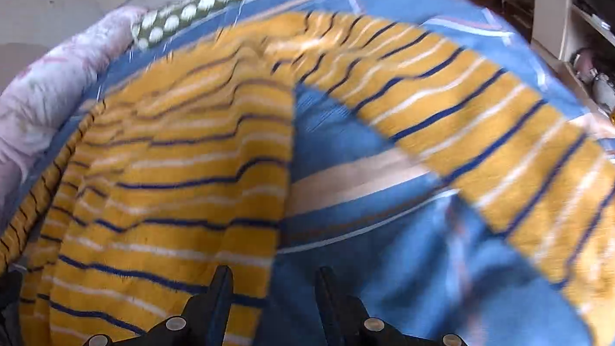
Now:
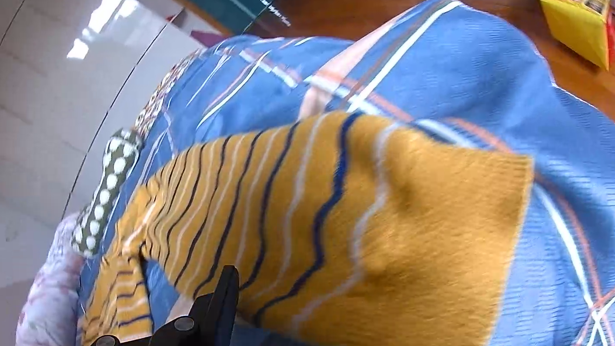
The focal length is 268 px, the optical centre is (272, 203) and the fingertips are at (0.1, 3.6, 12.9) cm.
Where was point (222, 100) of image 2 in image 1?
[468, 27]
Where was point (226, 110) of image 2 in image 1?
[478, 40]
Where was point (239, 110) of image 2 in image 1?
[493, 51]
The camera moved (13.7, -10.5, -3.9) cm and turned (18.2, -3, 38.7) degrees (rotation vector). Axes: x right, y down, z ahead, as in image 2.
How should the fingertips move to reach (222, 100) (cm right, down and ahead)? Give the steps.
In image 1: (468, 27)
Lens distortion: too large to triangulate
Estimated depth ≈ 32.4 cm
Right of the camera ≈ -6.4 cm
Down from the camera ≈ -13.2 cm
From the fingertips = (right, down, depth) − fingertips = (-6.4, -13.2, 32.4) − (0.1, 3.6, 12.9) = (-6.5, -16.8, 19.5) cm
Between the fingers? no
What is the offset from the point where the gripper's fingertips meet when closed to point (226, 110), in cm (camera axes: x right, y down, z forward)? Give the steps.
In image 1: (478, 40)
Lens distortion: too large to triangulate
Estimated depth ≈ 29.7 cm
Right of the camera ≈ -5.3 cm
Down from the camera ≈ -10.8 cm
From the fingertips = (right, down, depth) − fingertips = (-5.3, -10.8, 29.7) − (0.1, 3.6, 12.9) = (-5.4, -14.4, 16.8) cm
Between the fingers? no
